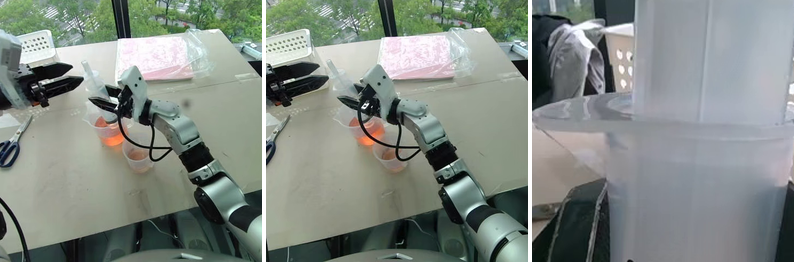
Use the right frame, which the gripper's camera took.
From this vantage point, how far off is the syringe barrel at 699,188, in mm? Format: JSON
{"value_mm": 76}
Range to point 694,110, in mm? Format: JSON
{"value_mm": 77}
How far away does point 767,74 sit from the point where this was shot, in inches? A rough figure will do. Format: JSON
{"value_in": 3}
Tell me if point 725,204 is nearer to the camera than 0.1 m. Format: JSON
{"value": true}
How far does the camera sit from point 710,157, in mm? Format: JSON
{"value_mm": 75}
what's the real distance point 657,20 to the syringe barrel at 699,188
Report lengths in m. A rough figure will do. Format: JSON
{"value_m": 0.03}
